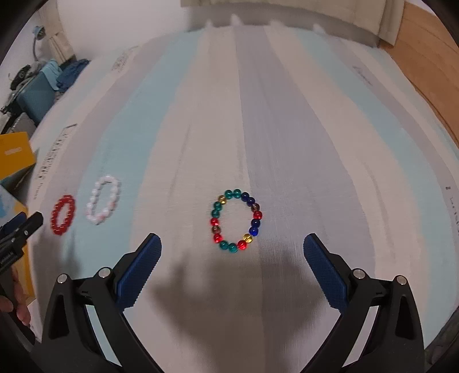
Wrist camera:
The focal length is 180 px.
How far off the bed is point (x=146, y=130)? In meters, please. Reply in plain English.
Its height is 0.000 meters.
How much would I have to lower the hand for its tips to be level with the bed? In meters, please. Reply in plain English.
The tips are 0.056 meters up.
